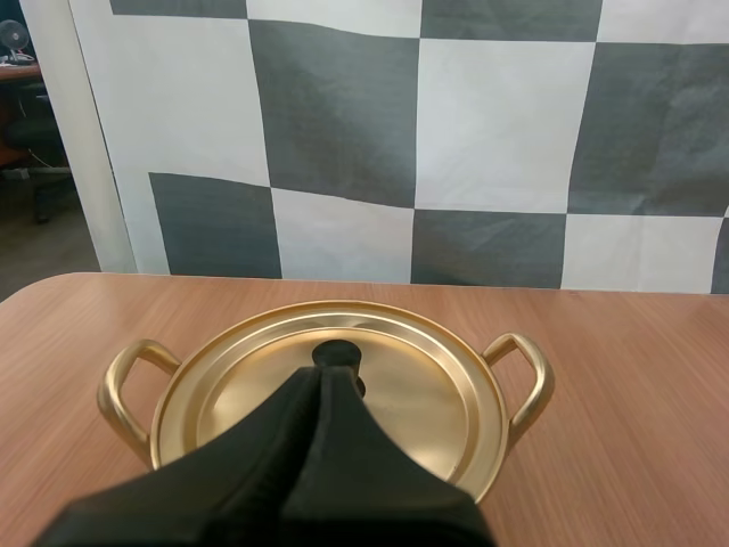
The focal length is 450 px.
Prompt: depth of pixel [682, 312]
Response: The depth is 429 millimeters.

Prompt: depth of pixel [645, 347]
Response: The depth is 381 millimeters.

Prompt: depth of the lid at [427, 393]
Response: The depth is 228 millimeters.

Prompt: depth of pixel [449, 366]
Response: The depth is 241 millimeters.

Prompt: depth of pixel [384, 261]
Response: The depth is 470 millimeters.

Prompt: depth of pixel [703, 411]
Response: The depth is 314 millimeters.

